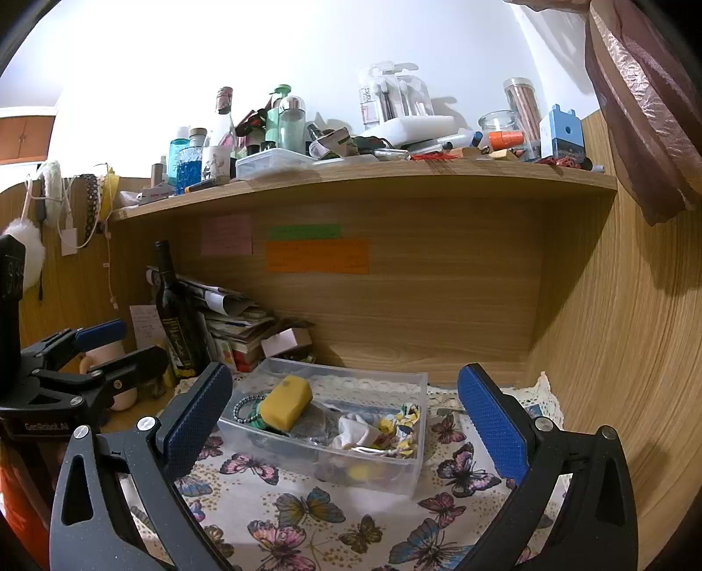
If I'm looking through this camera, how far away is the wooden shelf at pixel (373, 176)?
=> Approximately 9.0 in
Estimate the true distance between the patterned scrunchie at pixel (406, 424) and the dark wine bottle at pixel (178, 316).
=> Approximately 15.2 in
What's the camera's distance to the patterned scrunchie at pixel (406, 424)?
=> Approximately 11.5 in
